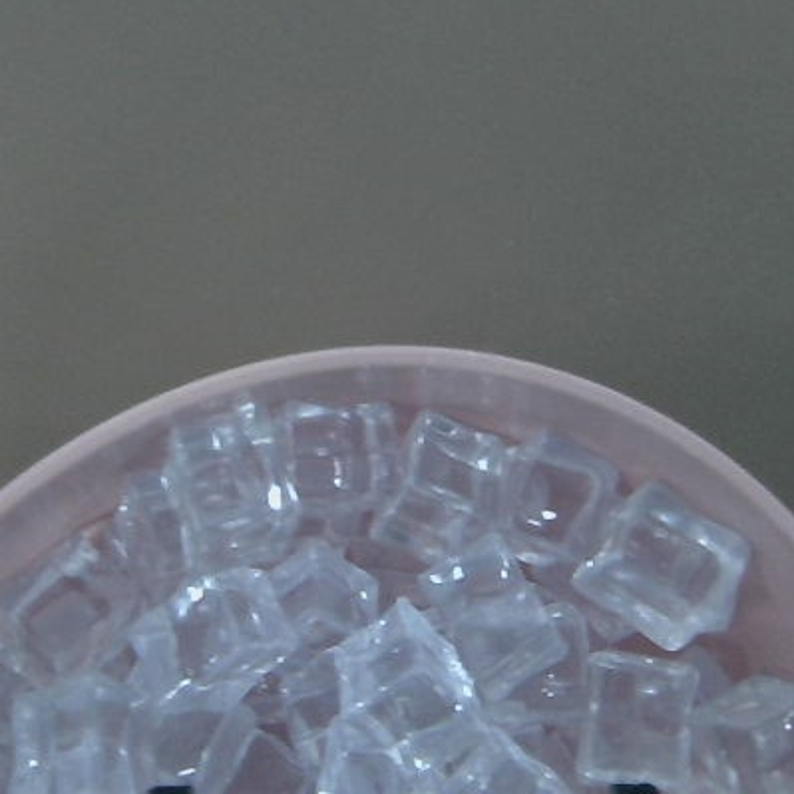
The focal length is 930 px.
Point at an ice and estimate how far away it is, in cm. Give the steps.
Position in the image: (667, 570)
Edges: (612, 532), (731, 611)
Apparent span = √((731 − 612)² + (611 − 532)²) = 143 px
Real span ≈ 2.8 cm
Depth = focal length × real span ÷ apparent span = 930 × 2.8 ÷ 143 = 18.2 cm
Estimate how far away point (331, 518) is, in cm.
19.5
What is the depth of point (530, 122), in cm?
26.8
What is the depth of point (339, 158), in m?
0.259
